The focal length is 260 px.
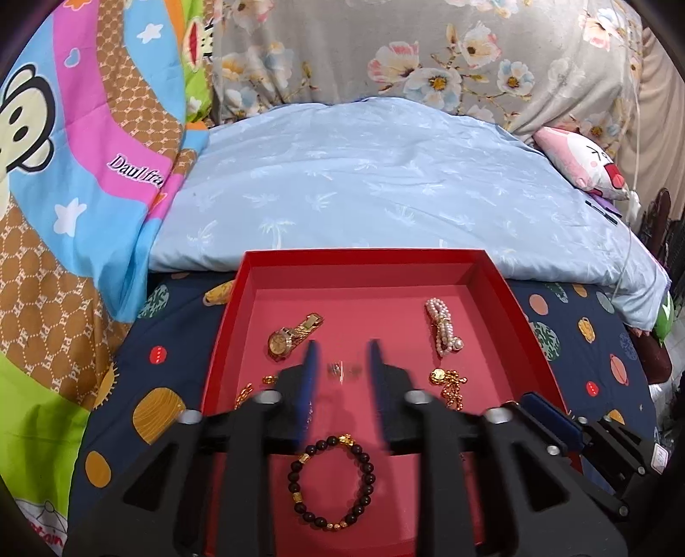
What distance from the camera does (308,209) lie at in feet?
1.024

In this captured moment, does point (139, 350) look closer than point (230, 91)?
Yes

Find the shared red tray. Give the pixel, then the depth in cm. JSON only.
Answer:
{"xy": [497, 274], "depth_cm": 22.2}

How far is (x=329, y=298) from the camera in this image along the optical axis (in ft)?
0.835

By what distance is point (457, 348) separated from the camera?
21.4 cm

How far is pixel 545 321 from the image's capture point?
23.8 cm

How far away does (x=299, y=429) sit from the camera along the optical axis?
68 mm

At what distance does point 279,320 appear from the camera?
0.235 m

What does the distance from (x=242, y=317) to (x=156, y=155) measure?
0.349 meters

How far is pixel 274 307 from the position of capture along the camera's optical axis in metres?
0.245

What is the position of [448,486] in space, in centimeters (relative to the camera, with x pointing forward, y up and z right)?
(4.2, -4.7, 2.4)

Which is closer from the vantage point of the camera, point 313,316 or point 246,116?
point 313,316

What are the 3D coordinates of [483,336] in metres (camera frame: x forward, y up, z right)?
(0.225, -0.057, 0.136)

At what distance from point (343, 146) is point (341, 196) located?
0.242 m

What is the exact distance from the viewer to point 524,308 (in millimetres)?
253

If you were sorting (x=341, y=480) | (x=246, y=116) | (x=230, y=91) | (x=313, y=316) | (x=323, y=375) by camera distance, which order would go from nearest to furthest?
(x=341, y=480), (x=323, y=375), (x=313, y=316), (x=230, y=91), (x=246, y=116)

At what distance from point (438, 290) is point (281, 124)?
0.648m

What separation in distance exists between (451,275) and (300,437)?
0.240m
